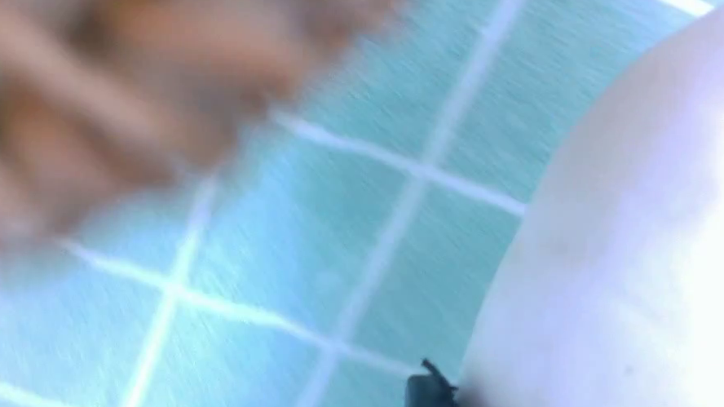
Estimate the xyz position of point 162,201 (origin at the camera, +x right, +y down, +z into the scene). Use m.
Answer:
(-0.046, -0.001, 0.170)

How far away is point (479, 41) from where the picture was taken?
0.486ft

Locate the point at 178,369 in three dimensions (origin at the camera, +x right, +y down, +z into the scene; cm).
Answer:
(-4.8, 4.3, 19.0)

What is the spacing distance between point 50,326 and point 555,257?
147mm

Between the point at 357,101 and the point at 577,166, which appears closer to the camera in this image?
the point at 577,166

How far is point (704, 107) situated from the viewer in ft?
0.264

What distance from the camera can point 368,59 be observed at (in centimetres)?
15.2

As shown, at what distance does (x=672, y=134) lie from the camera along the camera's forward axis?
8.2 cm

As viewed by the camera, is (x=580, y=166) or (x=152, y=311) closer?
(x=580, y=166)

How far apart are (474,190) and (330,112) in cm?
3.5

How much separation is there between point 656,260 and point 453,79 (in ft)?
0.257

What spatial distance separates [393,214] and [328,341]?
0.038m

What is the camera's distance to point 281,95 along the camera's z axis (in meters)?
0.155

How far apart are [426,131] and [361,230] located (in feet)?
0.090

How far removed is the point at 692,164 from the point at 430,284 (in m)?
0.095

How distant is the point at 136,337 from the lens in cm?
18.7

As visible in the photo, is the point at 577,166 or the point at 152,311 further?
the point at 152,311

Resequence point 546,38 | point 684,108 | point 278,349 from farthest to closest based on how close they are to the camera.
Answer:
point 278,349
point 546,38
point 684,108

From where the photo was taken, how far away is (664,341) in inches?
3.22

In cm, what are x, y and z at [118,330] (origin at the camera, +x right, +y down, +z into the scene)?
(-6.3, 3.3, 18.7)

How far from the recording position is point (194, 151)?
157 mm

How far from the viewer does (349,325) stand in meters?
0.178

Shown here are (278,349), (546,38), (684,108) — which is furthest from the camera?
(278,349)
